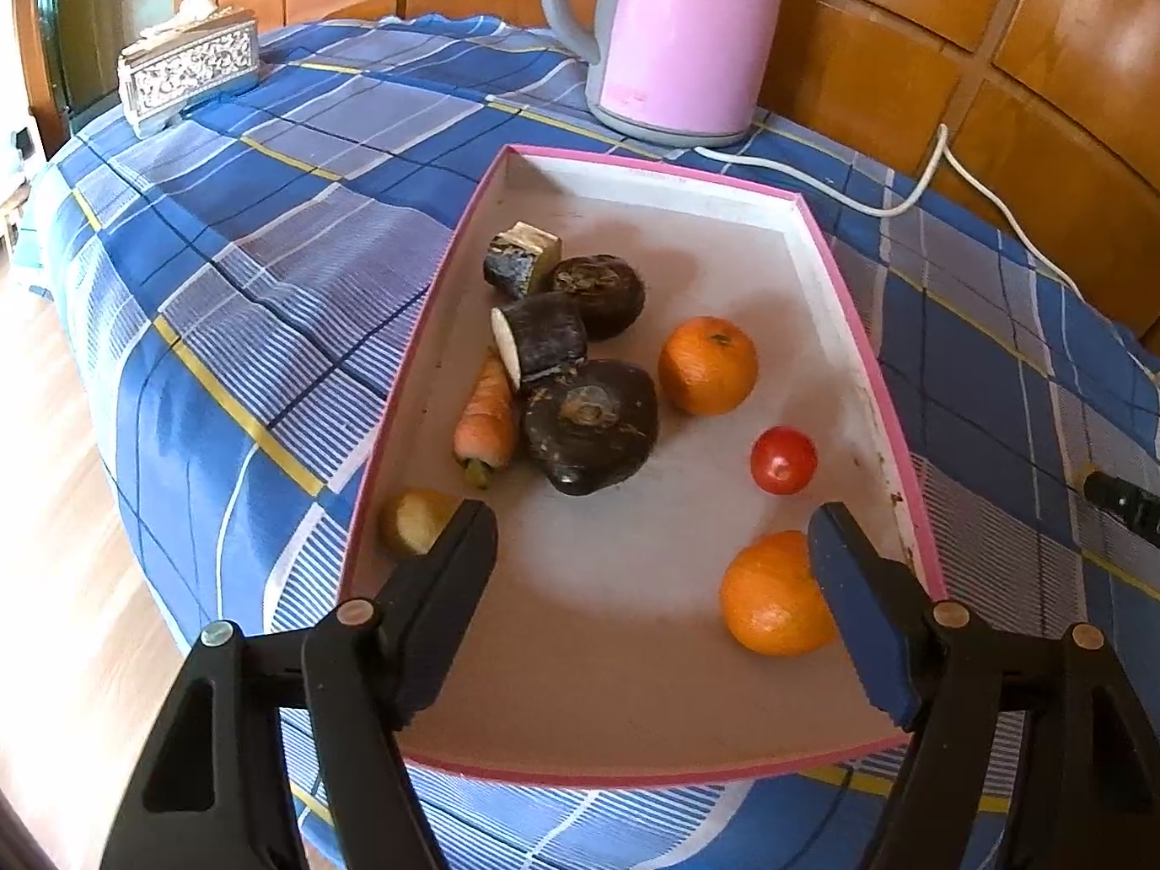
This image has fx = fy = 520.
Which way would a fan aimed from the red tomato at (783,459) at the carrot push the air, left or right as seen by the camera?
[A] left
[B] right
[A] left
From the camera's view, to catch the red tomato at (783,459) before it topples sideways into the carrot, put the support on its right or left side?
[A] right
[B] left
[B] left
